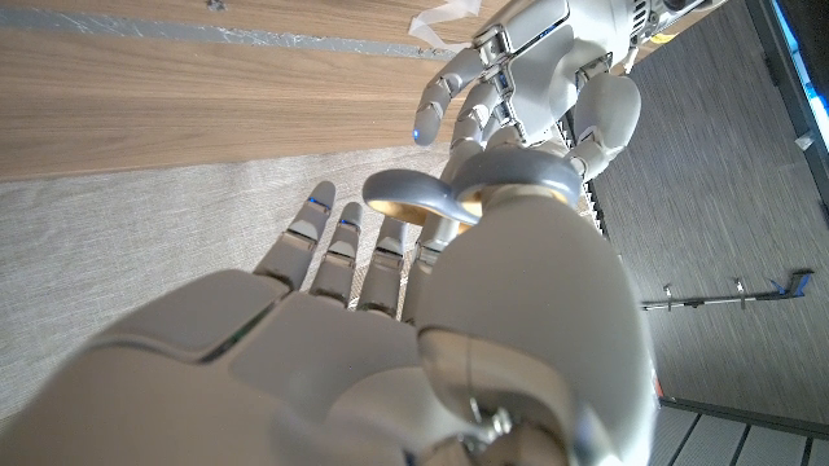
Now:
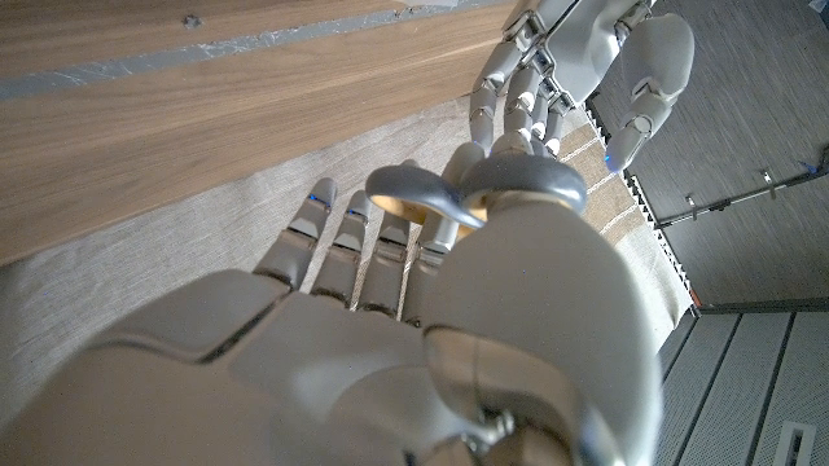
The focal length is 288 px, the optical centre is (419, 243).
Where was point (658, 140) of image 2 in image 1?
[646, 227]
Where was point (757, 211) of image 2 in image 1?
[726, 317]
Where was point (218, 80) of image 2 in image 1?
[230, 65]
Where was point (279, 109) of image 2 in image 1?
[287, 107]
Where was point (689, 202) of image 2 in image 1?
[666, 292]
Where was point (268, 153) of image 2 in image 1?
[268, 145]
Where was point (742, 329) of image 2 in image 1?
[699, 429]
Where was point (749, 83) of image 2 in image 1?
[734, 196]
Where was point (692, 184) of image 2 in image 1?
[671, 276]
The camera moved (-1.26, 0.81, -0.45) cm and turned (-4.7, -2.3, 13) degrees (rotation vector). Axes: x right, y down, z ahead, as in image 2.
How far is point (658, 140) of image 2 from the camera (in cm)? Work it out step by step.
Match in image 1: (646, 227)
Lens distortion: small
With the camera's turn undone = (646, 227) rotated by (4.7, 2.3, -13) degrees = (656, 148)
Disparity in y = 148 − 140 = 8 px, too small to triangulate
Estimated depth ≈ 166.3 cm
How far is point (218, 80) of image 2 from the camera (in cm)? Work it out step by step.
Match in image 1: (230, 65)
Lens distortion: small, but non-square pixels can throw off triangulation
Estimated depth ≈ 31.6 cm
